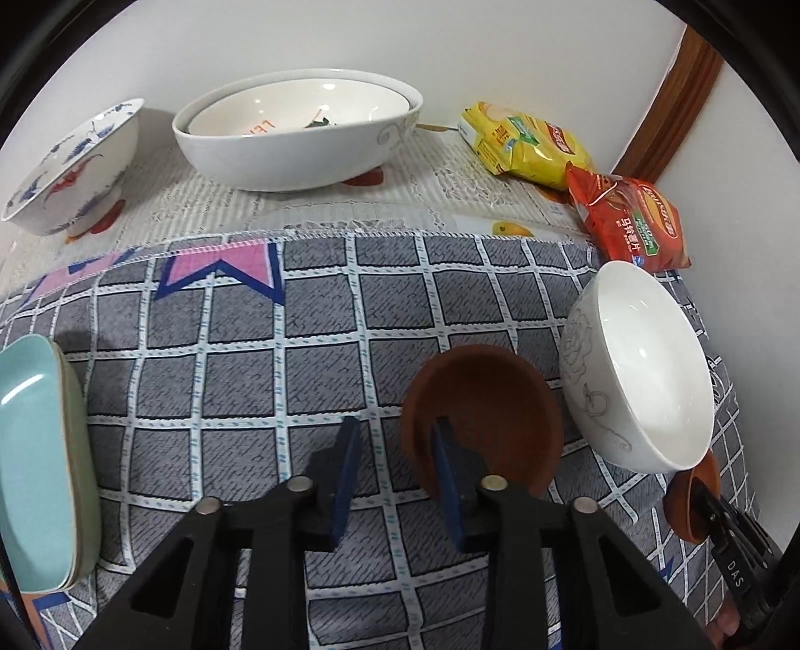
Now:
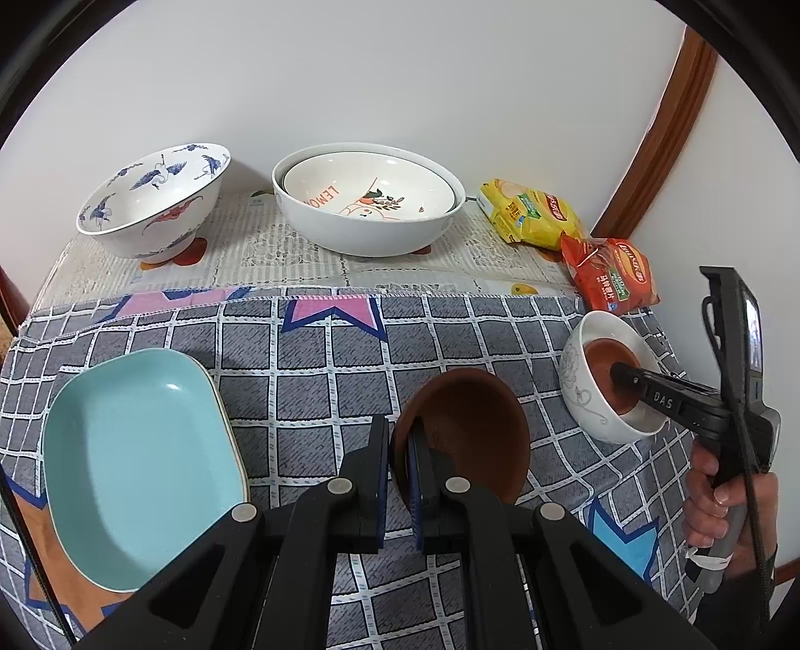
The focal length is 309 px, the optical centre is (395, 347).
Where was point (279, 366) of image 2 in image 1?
[148, 345]
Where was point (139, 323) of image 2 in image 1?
[40, 305]
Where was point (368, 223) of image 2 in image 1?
[258, 141]
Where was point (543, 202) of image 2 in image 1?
[543, 130]
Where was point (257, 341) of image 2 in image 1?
[128, 314]
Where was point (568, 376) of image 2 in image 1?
[573, 363]
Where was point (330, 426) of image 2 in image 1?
[189, 430]
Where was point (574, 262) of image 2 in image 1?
[585, 200]
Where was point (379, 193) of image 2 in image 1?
[325, 122]
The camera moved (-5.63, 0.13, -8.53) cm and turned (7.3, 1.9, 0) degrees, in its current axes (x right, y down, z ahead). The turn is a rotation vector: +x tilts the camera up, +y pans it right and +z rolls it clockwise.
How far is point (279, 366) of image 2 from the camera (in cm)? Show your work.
Match in image 1: (148, 345)
Lens distortion: too large to triangulate
Estimated depth ≈ 20.7 cm
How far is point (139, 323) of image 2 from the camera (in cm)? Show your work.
Match in image 1: (40, 305)
Lens distortion: too large to triangulate
Estimated depth ≈ 18.4 cm
